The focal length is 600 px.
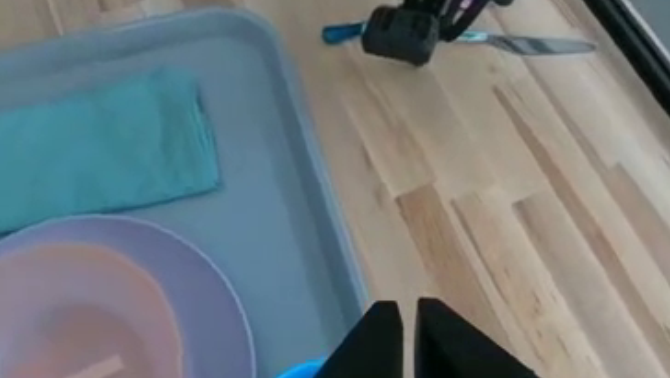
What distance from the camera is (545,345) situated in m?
0.45

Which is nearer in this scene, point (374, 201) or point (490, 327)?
point (490, 327)

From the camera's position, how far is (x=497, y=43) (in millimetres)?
584

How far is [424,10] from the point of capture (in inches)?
18.95

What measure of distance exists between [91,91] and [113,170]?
86 mm

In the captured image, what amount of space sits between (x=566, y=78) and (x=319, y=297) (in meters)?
0.32

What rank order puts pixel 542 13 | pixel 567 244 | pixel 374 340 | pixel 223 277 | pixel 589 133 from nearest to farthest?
pixel 374 340 → pixel 223 277 → pixel 567 244 → pixel 589 133 → pixel 542 13

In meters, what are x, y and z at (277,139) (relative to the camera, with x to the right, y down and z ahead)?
(-0.050, -0.043, 0.525)

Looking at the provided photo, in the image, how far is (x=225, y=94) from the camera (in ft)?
1.79

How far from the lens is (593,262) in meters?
0.48

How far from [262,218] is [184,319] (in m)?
0.10

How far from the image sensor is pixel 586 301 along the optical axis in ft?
1.54

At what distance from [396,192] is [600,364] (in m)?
0.21

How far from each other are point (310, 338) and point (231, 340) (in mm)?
60

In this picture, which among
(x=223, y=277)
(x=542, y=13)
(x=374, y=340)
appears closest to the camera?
(x=374, y=340)

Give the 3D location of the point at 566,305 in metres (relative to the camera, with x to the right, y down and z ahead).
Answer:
(0.186, 0.094, 0.469)

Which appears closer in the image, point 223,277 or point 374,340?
point 374,340

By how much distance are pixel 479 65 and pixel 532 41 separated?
0.209 ft

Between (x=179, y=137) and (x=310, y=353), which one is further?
(x=179, y=137)

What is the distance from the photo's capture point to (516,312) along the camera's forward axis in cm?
46.5

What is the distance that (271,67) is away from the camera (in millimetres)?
557

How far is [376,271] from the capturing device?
18.80 inches

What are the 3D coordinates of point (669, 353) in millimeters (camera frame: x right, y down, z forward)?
(263, 129, 452)
